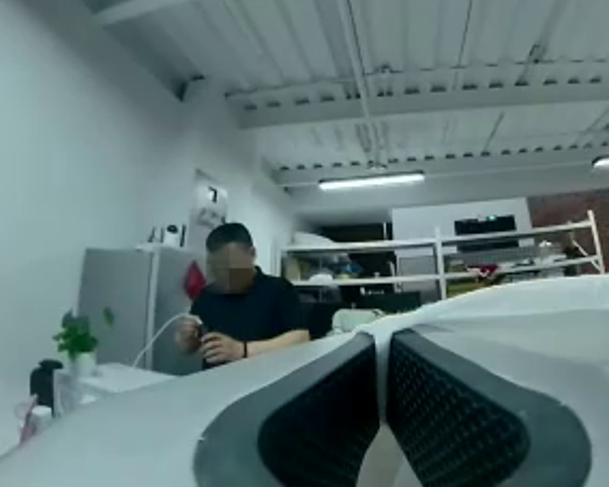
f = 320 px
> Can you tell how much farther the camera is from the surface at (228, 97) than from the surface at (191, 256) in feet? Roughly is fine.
approximately 3 feet
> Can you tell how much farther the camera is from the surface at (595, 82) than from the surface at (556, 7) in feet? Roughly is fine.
approximately 2 feet
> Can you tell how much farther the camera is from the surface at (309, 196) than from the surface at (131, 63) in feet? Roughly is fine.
approximately 9 feet
